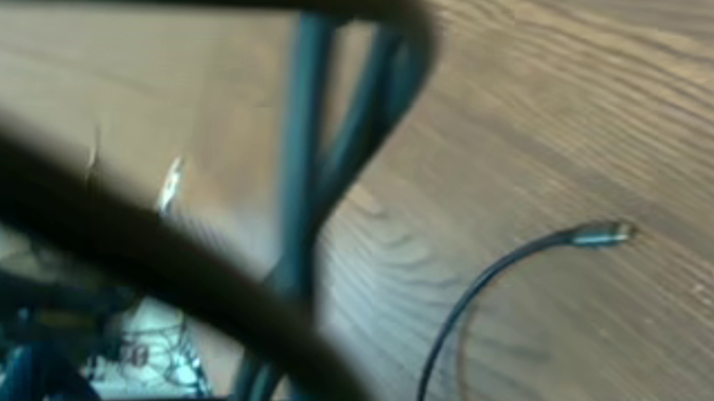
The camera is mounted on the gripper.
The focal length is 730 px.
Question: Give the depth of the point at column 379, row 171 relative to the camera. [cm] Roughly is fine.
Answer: 53

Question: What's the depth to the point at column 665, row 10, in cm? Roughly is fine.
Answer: 35

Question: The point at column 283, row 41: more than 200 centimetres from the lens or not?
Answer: no

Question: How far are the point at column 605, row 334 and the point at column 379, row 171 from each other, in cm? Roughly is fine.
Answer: 23

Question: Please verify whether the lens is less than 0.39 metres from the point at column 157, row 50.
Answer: no

